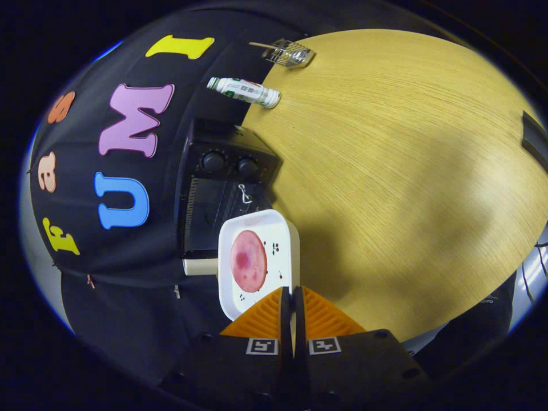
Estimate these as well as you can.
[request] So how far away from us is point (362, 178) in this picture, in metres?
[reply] Around 0.151 metres.
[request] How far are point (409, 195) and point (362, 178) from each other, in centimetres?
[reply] Straight line: 4.8 centimetres.
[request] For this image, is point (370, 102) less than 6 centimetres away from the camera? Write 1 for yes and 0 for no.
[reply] 0
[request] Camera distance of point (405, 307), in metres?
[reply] It's about 0.103 metres away.
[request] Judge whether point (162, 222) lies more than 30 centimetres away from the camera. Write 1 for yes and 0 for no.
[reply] 1
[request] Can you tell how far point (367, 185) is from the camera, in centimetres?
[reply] Roughly 14.7 centimetres.
